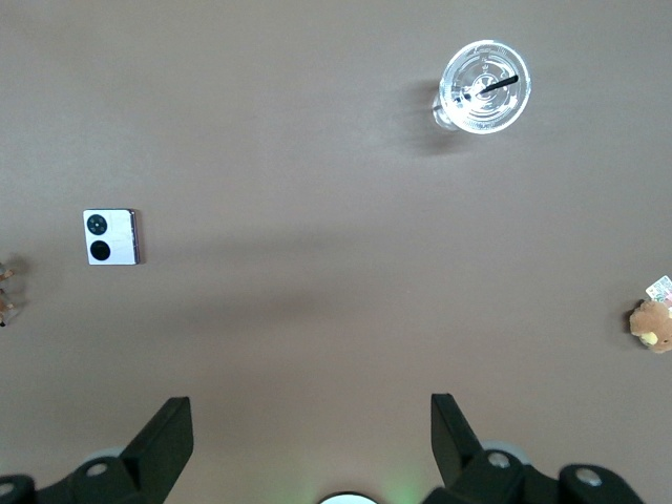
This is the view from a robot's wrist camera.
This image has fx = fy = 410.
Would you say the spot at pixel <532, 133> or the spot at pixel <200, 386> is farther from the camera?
spot at pixel <200, 386>
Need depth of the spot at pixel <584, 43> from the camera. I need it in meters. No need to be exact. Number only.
0.55
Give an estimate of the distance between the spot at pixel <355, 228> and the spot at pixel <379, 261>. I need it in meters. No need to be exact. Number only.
0.06
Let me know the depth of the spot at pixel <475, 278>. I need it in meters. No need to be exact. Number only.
0.62
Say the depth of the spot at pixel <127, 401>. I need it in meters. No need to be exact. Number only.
0.68
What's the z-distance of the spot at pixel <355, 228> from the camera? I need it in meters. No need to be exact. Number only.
0.61
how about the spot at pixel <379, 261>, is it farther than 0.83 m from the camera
No.
